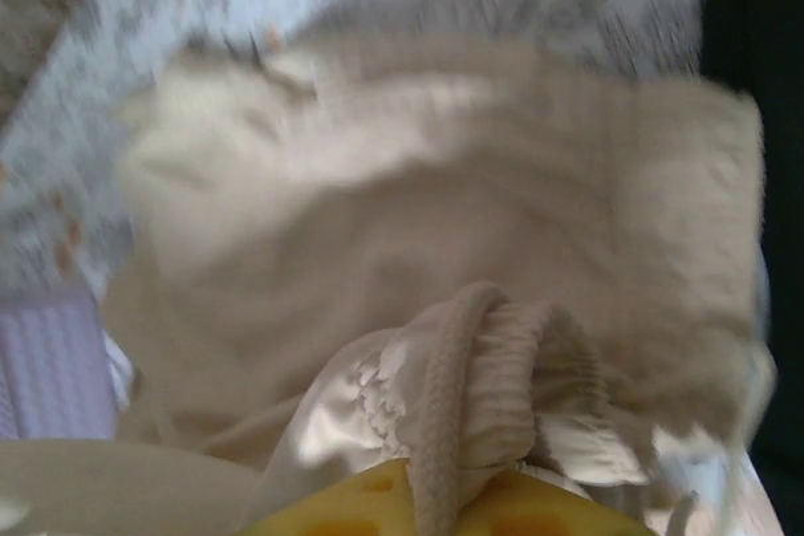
| end effector centering move for the black garment seen at x=776, y=21 | right: 11 cm, then up: 8 cm |
| the beige garment seen at x=320, y=194 side-to-side offset relative to the gripper | left: 6 cm |
| the beige garment seen at x=320, y=194 distance from lens | 28 cm |
| the black garment seen at x=776, y=21 along-axis offset from fingertips | 11 cm |
